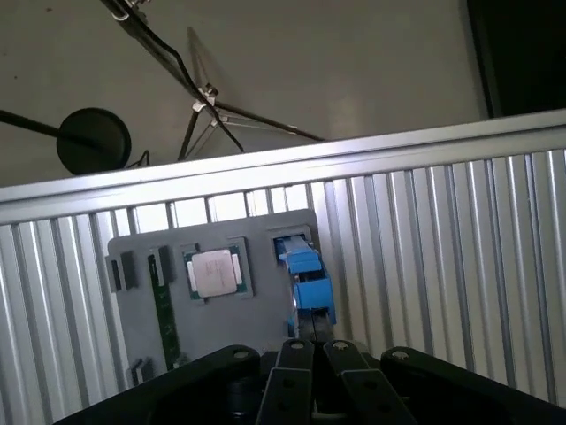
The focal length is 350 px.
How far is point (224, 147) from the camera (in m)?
1.191
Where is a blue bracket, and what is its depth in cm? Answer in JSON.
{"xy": [303, 263], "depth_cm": 19.9}
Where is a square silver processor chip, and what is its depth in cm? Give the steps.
Pixel: (213, 266)
Opposite edges: (210, 251), (218, 295)
Size in the image = √((218 - 210)² + (295 - 251)²) = 45 px
Actual size ≈ 4.3 cm
Distance from the camera = focal length · actual size / size in the image = 350 · 4.3 / 45 = 33.4 cm
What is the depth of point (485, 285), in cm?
35.6
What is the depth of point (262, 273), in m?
0.349
